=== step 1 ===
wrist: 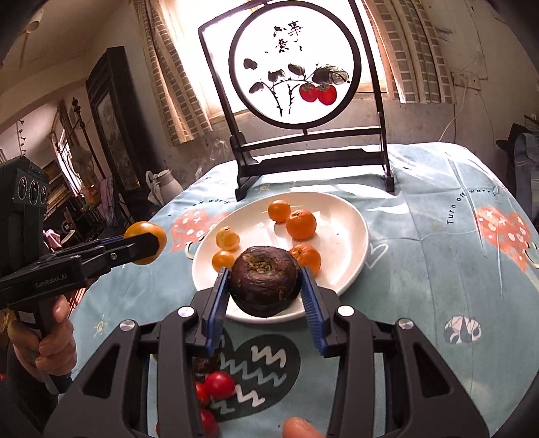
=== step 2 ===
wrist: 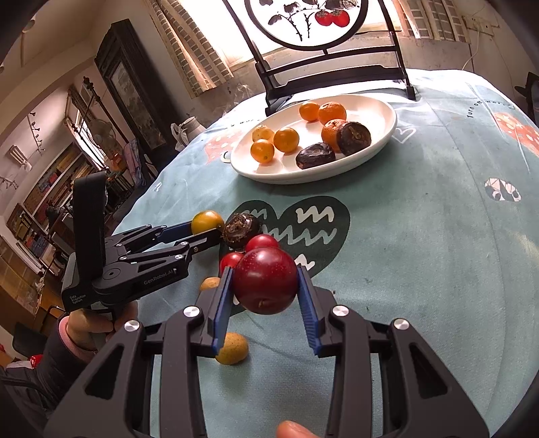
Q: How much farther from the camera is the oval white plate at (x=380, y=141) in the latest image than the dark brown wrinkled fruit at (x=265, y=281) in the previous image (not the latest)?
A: 7.7 cm
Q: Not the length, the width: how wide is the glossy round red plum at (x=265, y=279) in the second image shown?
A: About 3.5 cm
